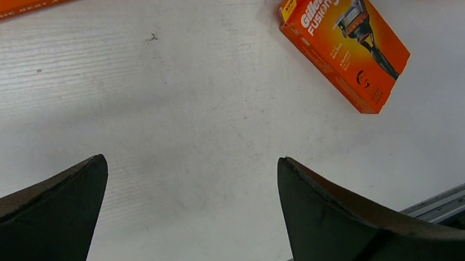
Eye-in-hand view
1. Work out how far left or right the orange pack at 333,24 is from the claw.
Right by 0.151 metres.
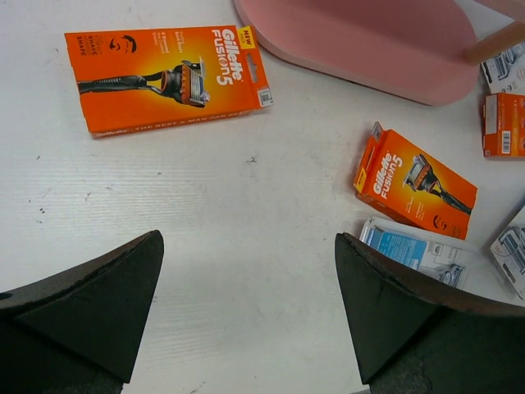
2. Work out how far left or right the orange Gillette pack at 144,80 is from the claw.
Left by 0.114 metres.
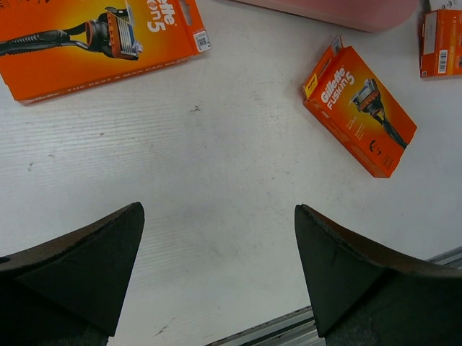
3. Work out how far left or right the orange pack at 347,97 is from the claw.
Right by 0.162 metres.
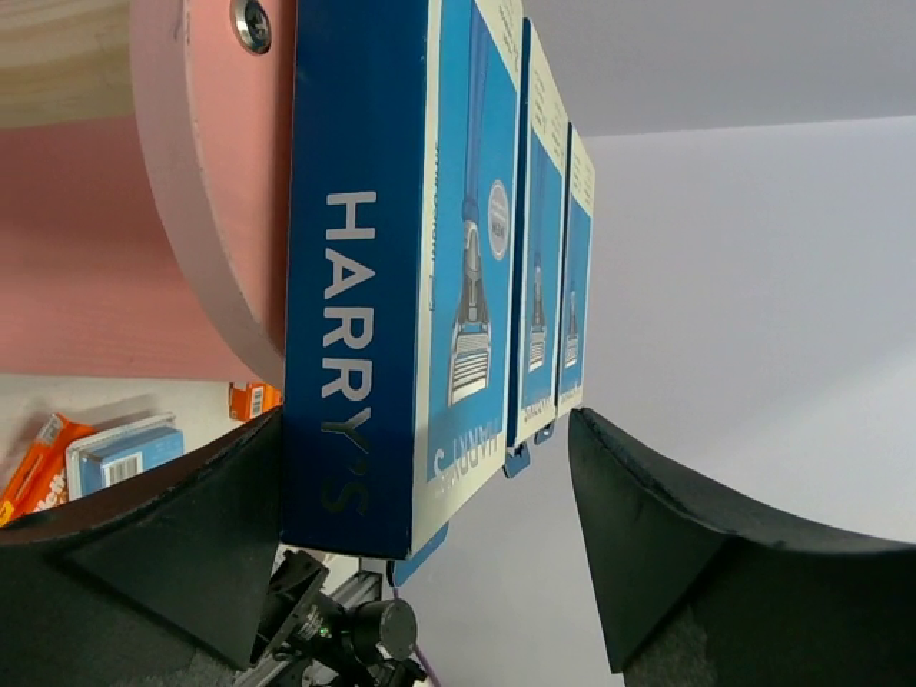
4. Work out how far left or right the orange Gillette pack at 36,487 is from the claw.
Left by 0.310 metres.
